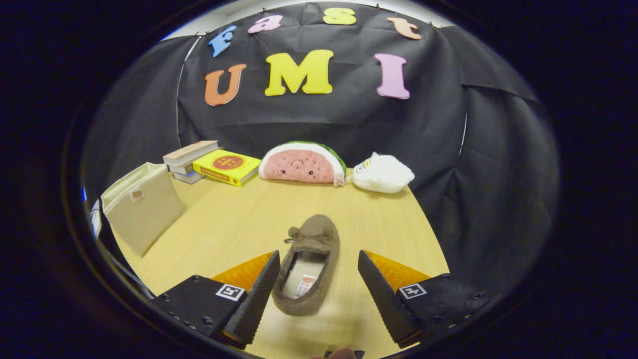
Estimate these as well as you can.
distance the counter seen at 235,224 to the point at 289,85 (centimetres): 74.4
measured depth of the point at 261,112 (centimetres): 73.1
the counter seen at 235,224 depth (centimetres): 32.6
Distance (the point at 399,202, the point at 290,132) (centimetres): 62.7
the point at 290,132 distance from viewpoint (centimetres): 76.9
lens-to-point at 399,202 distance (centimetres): 42.8
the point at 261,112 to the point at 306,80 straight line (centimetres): 30.3
